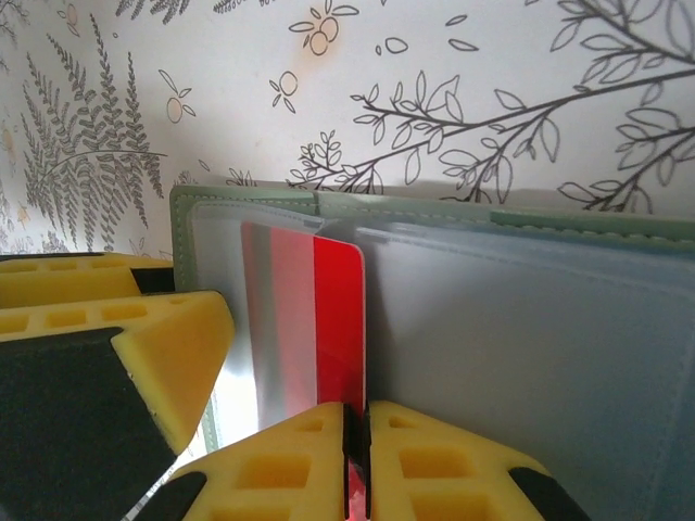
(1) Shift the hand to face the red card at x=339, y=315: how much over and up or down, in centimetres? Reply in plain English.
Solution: 0.4 centimeters to the left and 2.0 centimeters up to line up with the red card at x=339, y=315.
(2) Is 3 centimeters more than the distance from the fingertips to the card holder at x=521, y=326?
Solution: No
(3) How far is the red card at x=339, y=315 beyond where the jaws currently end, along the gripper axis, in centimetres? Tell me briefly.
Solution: Approx. 1.2 centimeters.
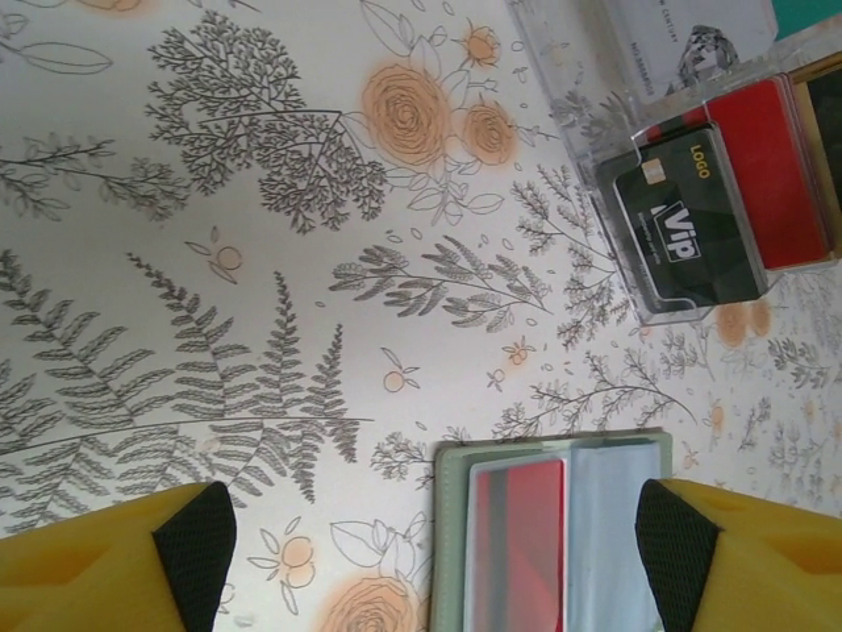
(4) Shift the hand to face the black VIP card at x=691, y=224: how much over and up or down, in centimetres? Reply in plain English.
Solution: 12.5 centimeters to the right and 0.5 centimeters up to line up with the black VIP card at x=691, y=224.
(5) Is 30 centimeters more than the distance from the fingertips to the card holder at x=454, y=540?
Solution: Yes
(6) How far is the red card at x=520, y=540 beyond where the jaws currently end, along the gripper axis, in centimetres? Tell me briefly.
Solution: Approx. 8.3 centimeters.
